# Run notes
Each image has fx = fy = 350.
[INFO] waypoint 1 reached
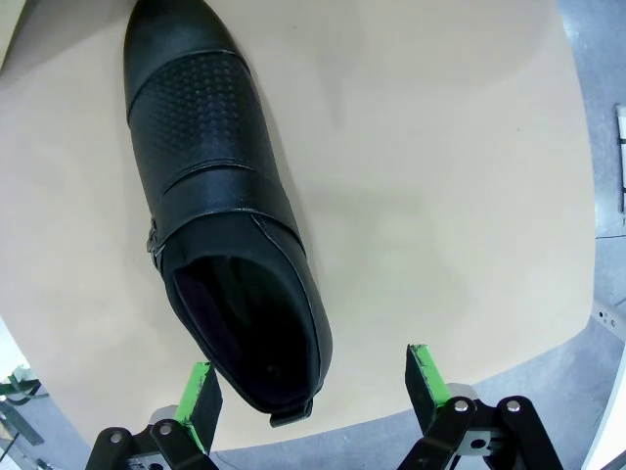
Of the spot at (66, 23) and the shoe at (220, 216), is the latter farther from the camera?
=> nope
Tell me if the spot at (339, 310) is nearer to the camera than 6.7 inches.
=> nope
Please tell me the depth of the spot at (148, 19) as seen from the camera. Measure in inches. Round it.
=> approximately 7 inches
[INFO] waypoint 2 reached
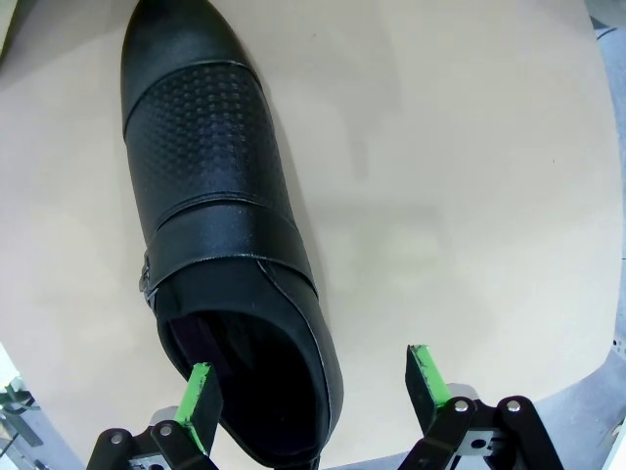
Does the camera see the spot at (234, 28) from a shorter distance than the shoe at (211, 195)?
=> nope
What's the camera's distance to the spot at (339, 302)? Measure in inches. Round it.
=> approximately 9 inches
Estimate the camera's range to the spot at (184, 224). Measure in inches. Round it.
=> approximately 5 inches
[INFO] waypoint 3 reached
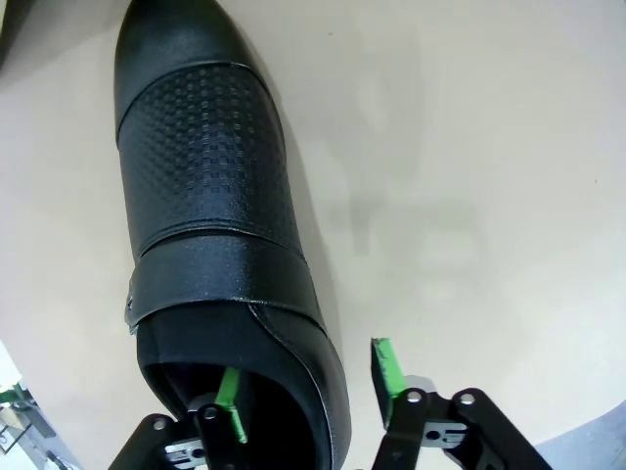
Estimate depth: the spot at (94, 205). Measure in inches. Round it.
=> approximately 8 inches
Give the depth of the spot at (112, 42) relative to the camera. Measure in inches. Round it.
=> approximately 7 inches
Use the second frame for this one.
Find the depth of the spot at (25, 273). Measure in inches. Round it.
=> approximately 9 inches
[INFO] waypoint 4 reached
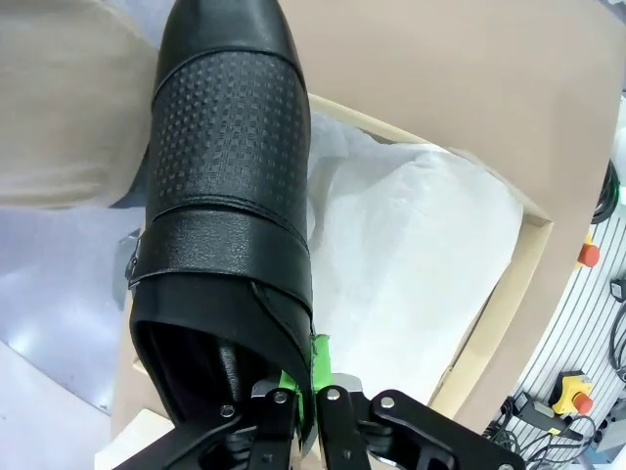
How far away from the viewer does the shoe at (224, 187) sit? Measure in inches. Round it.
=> approximately 4 inches
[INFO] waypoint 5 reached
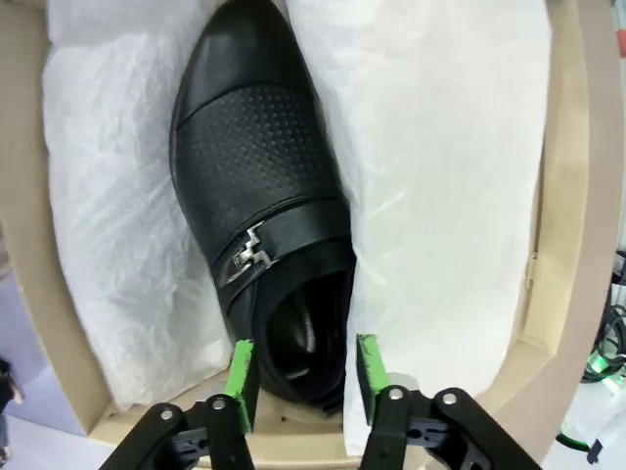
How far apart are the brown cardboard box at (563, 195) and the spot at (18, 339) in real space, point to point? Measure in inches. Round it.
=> approximately 87 inches
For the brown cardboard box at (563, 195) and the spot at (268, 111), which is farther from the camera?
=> the brown cardboard box at (563, 195)
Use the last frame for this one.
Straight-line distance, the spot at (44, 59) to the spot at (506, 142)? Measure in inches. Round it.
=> approximately 12 inches
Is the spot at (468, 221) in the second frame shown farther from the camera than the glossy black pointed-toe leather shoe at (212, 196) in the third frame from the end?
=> yep
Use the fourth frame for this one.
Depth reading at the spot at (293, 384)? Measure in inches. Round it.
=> approximately 4 inches
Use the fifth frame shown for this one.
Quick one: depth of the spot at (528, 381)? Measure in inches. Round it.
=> approximately 10 inches
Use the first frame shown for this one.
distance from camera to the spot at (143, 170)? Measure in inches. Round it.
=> approximately 7 inches
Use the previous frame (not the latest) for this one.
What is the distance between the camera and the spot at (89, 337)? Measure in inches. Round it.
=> approximately 61 inches
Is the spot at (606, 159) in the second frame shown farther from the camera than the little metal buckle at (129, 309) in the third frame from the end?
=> yep
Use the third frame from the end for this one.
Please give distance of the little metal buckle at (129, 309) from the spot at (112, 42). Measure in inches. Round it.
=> approximately 7 inches
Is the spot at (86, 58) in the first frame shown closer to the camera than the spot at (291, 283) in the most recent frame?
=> nope
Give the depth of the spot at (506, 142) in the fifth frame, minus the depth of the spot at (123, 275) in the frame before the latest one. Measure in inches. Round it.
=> -33 inches
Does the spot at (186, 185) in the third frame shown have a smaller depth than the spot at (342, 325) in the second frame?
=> yep
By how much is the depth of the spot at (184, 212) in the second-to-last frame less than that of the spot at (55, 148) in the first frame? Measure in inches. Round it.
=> 5 inches
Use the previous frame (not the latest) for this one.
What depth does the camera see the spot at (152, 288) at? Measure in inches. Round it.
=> approximately 4 inches
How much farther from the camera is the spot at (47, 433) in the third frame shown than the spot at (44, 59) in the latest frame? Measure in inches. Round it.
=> 57 inches
